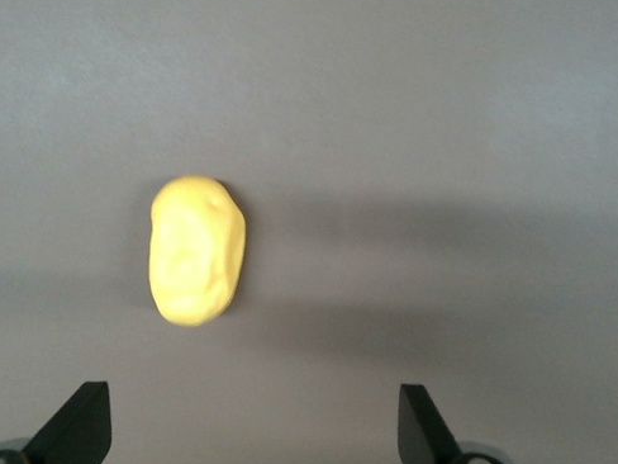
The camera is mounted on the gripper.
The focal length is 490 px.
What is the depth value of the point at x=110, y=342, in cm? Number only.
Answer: 34.0
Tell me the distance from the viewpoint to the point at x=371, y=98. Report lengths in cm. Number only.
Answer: 32.0
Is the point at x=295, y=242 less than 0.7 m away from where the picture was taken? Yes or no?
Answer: Yes
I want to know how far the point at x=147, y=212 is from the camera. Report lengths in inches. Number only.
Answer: 12.9
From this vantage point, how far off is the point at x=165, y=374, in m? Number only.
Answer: 0.344
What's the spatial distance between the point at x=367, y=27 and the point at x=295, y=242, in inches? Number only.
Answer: 5.8
